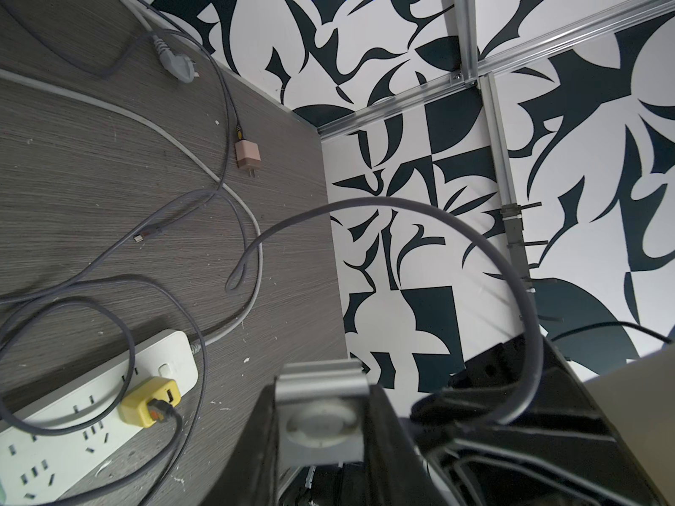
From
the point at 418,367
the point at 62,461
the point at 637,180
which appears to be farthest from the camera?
the point at 418,367

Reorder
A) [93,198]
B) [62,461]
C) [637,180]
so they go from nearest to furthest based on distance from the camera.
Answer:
[62,461] → [93,198] → [637,180]

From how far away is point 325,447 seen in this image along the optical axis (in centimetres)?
7.2

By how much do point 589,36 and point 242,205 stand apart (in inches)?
31.12

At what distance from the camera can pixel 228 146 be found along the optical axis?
1.623 feet

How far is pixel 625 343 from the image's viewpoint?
24.56 inches

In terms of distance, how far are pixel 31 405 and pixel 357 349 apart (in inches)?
29.51

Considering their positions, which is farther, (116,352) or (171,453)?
(171,453)

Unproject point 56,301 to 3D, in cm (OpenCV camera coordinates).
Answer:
(-27.7, 4.5, 26.0)

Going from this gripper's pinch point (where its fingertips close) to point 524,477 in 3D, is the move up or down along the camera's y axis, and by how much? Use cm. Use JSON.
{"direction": "down", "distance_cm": 3.8}

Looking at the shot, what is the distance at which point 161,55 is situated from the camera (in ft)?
1.25

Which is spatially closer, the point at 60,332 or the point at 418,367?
the point at 60,332

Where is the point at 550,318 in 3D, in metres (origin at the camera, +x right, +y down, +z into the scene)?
(0.471, 0.136, 0.669)

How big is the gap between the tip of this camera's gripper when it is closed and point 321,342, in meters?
0.63

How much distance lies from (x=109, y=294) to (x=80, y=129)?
6.91 inches

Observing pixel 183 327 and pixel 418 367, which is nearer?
pixel 183 327

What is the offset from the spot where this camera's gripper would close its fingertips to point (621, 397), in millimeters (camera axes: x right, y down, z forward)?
(123, 8, 30)

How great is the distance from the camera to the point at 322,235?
0.79 m

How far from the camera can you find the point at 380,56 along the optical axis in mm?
619

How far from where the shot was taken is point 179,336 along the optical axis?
0.34 meters

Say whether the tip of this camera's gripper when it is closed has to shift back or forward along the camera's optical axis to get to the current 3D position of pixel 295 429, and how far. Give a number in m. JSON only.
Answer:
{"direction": "back", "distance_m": 0.023}

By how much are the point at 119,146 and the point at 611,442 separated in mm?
467

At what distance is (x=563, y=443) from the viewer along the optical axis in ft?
0.35

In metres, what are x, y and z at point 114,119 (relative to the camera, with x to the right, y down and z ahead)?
(-0.276, -0.154, 0.324)

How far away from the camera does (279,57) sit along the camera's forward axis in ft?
1.83

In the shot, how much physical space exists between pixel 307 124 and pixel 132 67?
0.49 metres

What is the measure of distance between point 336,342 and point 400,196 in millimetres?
422
